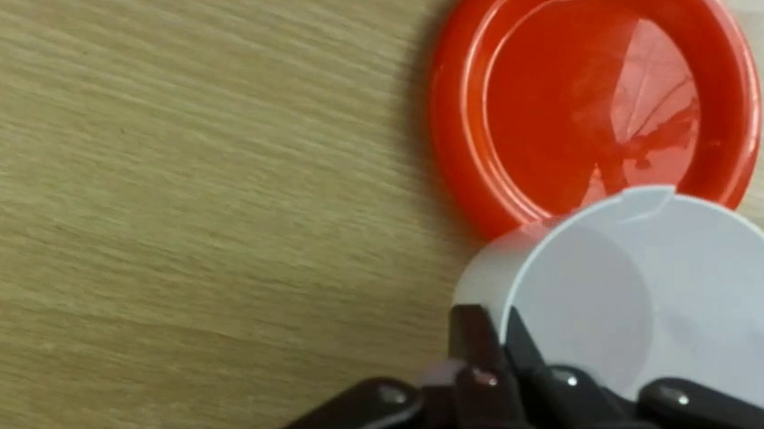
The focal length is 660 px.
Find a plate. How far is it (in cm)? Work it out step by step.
Location: (550, 115)
Edge pixels: (427, 102), (753, 59)
Size in the image = sqrt((753 - 427)^2 + (102 - 59)^2) = 329 px
Physical size: about 13.2 cm
Distance = focal length * physical size / size in the image = 660 * 13.2 / 329 = 26.5 cm
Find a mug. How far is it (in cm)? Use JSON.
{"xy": [732, 294], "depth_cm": 18.9}
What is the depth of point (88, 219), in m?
0.230
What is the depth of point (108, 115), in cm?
23.2
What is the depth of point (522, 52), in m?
0.253
